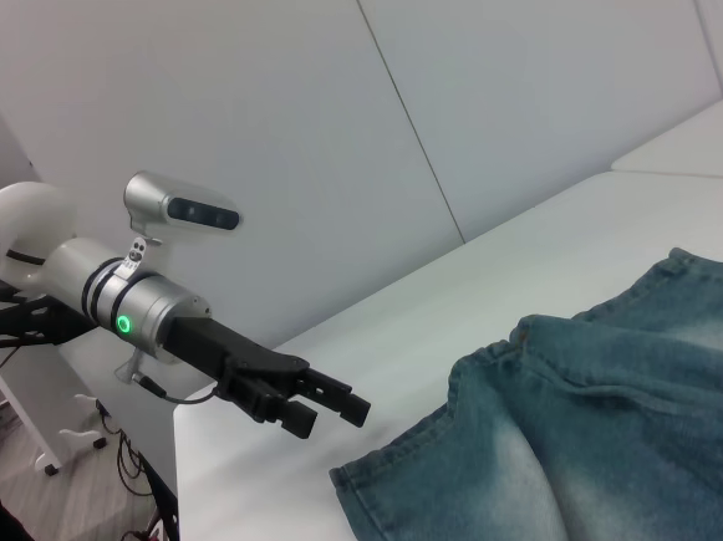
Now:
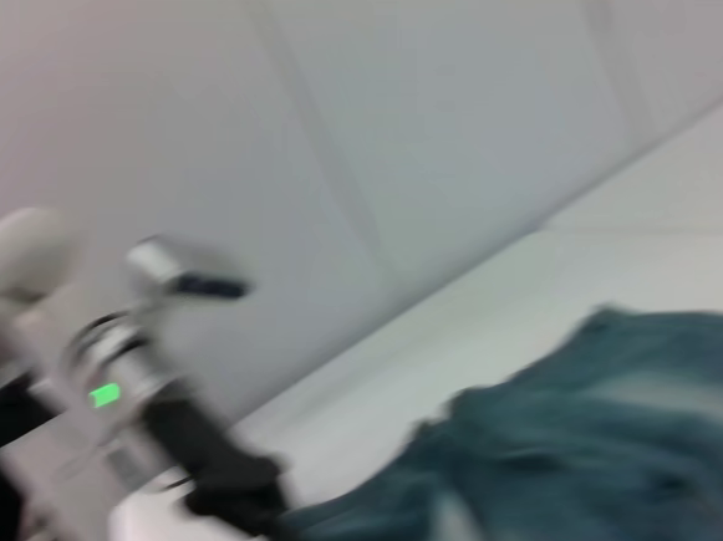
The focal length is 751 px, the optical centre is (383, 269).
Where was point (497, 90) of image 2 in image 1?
[584, 15]
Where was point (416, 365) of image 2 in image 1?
[477, 295]
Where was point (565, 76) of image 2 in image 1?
[658, 4]
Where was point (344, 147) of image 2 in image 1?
[418, 66]
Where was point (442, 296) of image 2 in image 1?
[506, 228]
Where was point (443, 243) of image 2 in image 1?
[511, 174]
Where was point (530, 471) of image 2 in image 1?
[599, 409]
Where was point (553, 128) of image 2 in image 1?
[639, 60]
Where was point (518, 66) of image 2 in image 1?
out of view
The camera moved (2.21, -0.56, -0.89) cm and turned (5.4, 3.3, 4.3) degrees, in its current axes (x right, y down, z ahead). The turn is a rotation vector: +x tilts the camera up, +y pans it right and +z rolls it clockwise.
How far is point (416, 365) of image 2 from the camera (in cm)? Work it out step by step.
Same point in image 1: (477, 295)
Lens distortion: small
Corrected for the turn = (477, 295) rotated by (-5.4, -3.3, -4.3) degrees = (438, 360)
Disparity in x = 438 - 416 = 22 px
Pixels from centre = 438 - 383 = 55 px
Depth = (focal length · move right - pixels from centre · move ahead) / disparity = (751 · 2.21 - 55 · (-0.89)) / 22 = (1659.71 - (-48.95)) / 22 = 1708.66 / 22 = 77.7 cm
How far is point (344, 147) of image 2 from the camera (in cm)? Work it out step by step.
Same point in image 1: (418, 66)
Lens distortion: small
Corrected for the turn = (418, 66) rotated by (-5.4, -3.3, -4.3) degrees = (362, 140)
Disparity in x = 362 - 344 = 18 px
Pixels from centre = 362 - 383 = -21 px
Depth = (focal length · move right - pixels from centre · move ahead) / disparity = (751 · 2.21 - (-21) · (-0.89)) / 18 = (1659.71 - 18.69) / 18 = 1641.02 / 18 = 91.2 cm
